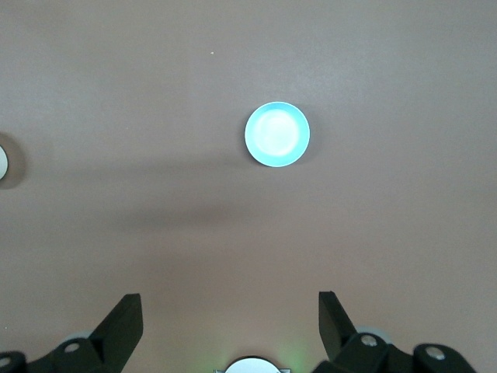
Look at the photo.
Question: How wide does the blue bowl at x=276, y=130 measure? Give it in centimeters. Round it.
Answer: 12 cm

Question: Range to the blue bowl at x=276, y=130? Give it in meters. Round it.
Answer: 0.59 m

